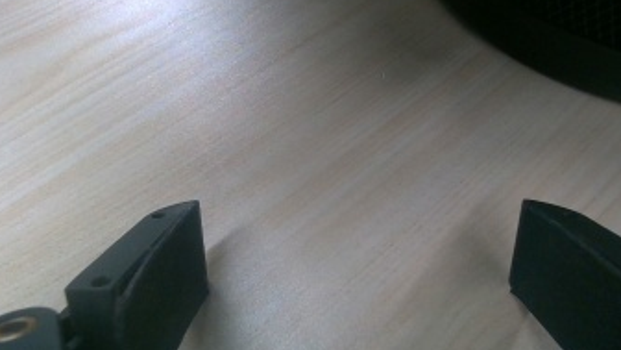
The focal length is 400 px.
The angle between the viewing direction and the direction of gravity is 32°.
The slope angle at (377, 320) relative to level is 0°.
